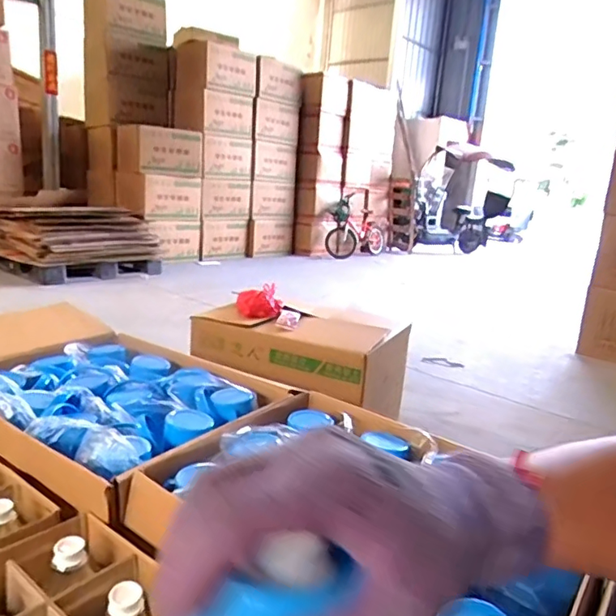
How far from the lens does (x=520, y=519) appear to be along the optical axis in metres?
0.243

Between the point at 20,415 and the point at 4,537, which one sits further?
the point at 20,415

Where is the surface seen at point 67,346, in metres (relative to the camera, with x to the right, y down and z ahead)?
(-0.676, 0.108, 1.511)

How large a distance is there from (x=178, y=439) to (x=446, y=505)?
0.988 meters

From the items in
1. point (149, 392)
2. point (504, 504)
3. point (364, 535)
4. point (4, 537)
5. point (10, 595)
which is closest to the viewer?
point (364, 535)

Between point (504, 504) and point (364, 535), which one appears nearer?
point (364, 535)

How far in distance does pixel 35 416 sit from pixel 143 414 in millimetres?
216

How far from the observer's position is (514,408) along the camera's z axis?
2.510 meters

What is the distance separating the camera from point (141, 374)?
1424 millimetres

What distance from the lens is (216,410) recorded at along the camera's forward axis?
1.273 m

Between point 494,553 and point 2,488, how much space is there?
1035mm

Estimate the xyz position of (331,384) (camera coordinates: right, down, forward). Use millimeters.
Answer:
(76, 253, 1776)

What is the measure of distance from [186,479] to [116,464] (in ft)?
0.464

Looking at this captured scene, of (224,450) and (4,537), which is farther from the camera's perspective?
(224,450)

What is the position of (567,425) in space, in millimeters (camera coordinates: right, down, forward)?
(1185, 538, 2452)

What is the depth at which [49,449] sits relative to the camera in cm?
100.5

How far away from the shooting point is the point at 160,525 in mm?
874

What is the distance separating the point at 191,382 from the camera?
4.469ft

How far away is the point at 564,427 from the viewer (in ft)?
8.058

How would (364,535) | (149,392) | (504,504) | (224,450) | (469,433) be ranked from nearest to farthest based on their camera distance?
(364,535), (504,504), (224,450), (149,392), (469,433)

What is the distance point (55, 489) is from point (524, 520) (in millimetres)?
981

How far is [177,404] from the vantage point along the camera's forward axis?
1260 mm
